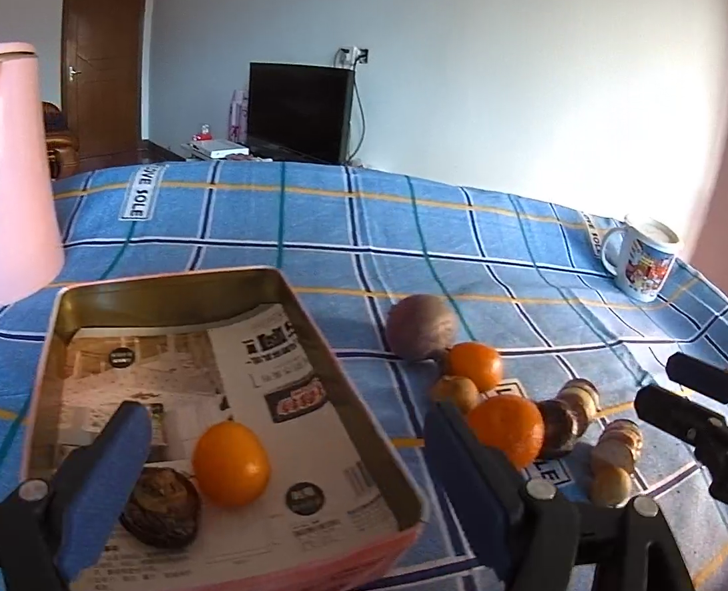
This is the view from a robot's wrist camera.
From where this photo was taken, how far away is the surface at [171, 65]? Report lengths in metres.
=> 2.935 metres
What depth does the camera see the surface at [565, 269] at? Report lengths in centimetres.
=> 49.9 centimetres
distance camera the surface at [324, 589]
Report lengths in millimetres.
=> 128 millimetres
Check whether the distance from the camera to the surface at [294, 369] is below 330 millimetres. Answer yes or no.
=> yes
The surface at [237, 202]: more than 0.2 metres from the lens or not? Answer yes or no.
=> yes
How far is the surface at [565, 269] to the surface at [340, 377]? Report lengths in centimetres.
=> 42.0 centimetres
